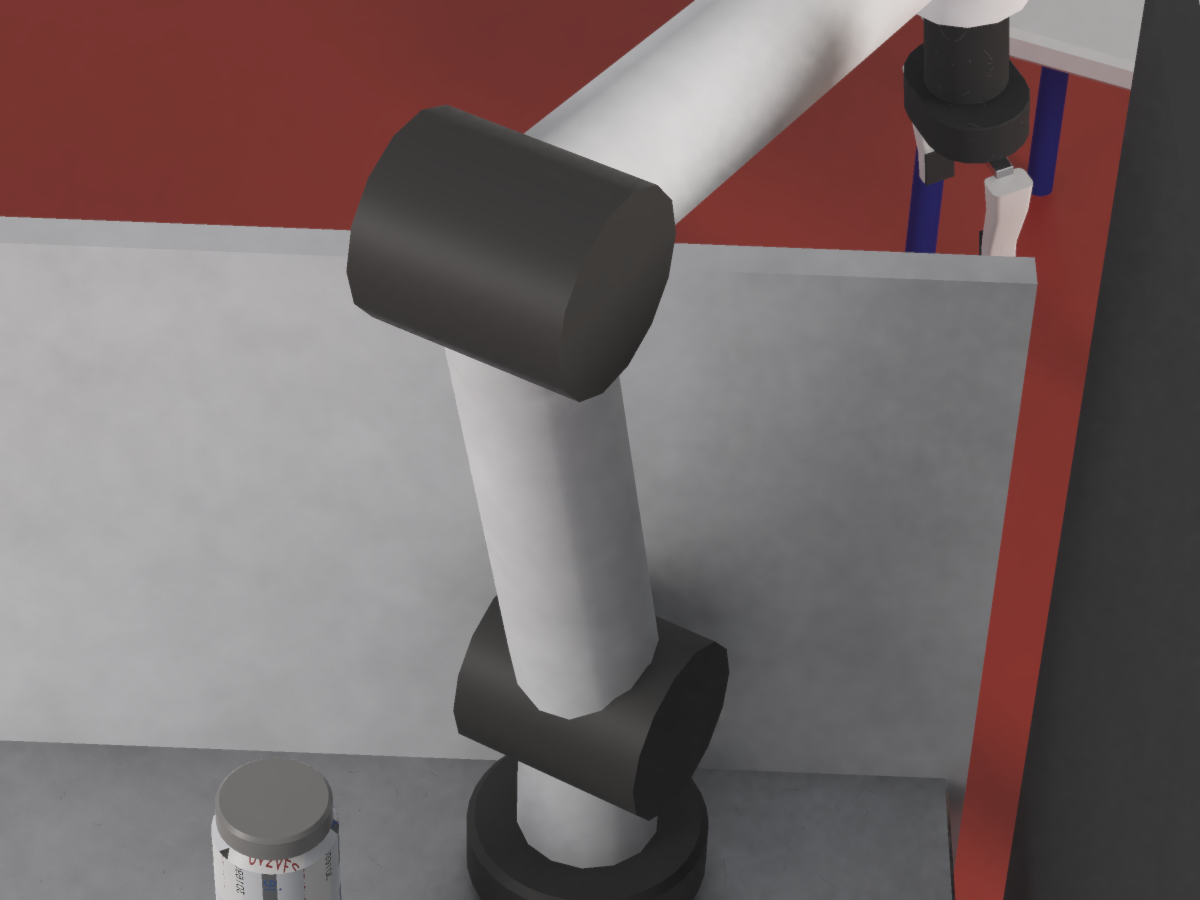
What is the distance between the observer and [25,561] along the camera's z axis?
5.768 ft

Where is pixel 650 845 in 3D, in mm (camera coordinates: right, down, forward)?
(26, 201, 1756)

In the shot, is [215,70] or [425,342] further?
[215,70]

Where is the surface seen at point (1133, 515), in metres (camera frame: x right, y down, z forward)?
(0.233, 0.029, 1.509)

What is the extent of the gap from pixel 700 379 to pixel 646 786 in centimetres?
19.9

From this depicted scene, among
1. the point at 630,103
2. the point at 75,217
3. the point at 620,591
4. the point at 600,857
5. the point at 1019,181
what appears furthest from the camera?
the point at 75,217

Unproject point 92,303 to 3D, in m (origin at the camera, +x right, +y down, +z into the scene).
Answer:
(-0.242, -0.070, 1.644)

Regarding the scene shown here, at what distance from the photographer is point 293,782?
1.640 m

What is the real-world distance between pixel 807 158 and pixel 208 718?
6.059 ft

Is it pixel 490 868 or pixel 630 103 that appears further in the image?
pixel 490 868

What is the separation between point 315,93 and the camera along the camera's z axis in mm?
3635

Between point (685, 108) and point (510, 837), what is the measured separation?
17.40 inches

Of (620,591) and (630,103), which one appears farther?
(620,591)

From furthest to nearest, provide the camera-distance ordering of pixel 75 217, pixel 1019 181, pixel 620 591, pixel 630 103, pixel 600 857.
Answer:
1. pixel 75 217
2. pixel 1019 181
3. pixel 600 857
4. pixel 620 591
5. pixel 630 103

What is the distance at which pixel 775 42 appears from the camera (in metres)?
1.557

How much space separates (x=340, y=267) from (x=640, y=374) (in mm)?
155

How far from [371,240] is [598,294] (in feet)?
0.317

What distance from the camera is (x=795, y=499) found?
67.49 inches

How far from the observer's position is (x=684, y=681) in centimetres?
166.8

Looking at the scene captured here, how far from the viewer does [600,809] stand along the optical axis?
5.629ft

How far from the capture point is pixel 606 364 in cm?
143.6

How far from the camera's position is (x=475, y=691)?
1.686 metres

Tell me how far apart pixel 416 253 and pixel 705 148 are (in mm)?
162
